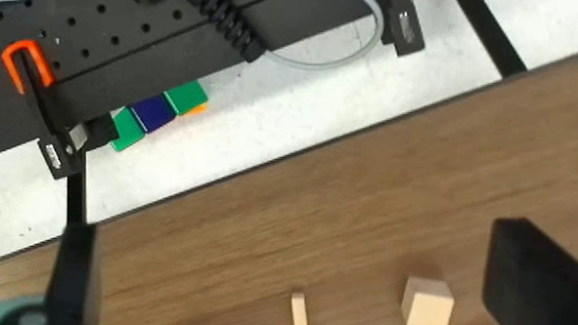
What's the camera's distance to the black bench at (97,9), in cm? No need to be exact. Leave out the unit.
52
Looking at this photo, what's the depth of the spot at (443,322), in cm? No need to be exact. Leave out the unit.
60
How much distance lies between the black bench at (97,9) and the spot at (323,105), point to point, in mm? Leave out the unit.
704
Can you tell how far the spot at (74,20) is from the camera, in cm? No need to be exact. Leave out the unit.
53
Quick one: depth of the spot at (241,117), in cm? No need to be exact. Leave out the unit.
121
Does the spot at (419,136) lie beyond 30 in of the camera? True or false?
false
